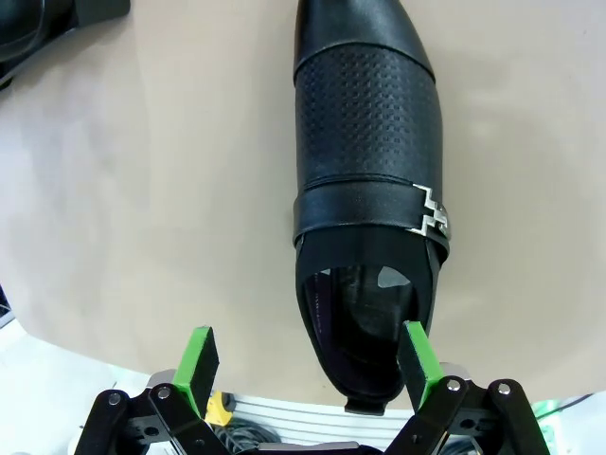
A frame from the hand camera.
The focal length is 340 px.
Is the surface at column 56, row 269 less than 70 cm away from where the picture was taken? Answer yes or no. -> yes
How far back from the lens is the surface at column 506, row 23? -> Roughly 16.7 cm from the viewpoint.
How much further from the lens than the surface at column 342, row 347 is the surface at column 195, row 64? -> Something like 5.2 cm.
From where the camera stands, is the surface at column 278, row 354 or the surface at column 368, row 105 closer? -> the surface at column 368, row 105
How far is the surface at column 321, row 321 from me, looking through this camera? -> The camera is 17.6 cm from the surface at column 321, row 321.
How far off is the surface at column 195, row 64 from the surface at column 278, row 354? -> Best guess: 26.6 cm.
